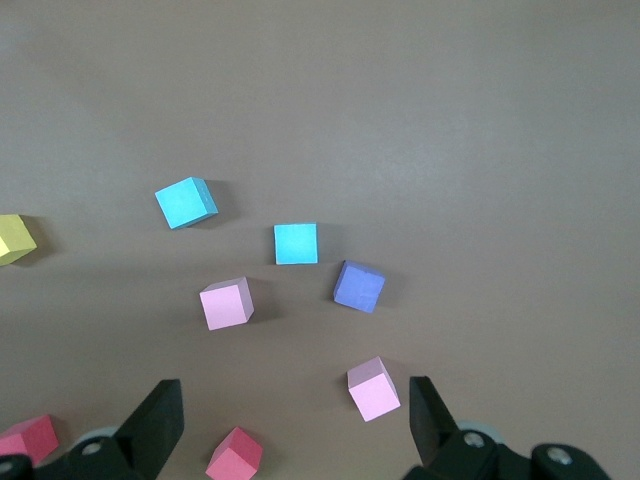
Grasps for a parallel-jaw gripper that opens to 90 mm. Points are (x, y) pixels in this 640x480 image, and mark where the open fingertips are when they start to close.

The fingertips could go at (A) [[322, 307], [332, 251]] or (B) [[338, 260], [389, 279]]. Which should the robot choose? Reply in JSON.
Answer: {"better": "B", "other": "slips"}

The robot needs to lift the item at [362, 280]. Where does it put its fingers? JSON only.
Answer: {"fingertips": [[333, 276], [382, 293]]}

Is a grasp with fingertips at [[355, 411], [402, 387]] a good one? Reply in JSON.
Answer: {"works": true}

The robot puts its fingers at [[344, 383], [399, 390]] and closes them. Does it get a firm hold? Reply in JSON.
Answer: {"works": true}

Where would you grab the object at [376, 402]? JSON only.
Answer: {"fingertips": [[349, 398], [395, 376]]}

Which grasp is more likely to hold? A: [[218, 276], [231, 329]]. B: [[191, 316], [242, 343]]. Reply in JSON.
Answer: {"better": "A", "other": "slips"}

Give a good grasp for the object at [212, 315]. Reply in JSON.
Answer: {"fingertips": [[218, 278], [237, 326]]}

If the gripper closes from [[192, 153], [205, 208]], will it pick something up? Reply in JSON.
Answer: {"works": false, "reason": "finger_hits_object"}

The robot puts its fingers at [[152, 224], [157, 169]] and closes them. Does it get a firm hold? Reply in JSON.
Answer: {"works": false, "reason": "slips"}

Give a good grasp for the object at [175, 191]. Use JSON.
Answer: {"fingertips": [[168, 183], [211, 221]]}

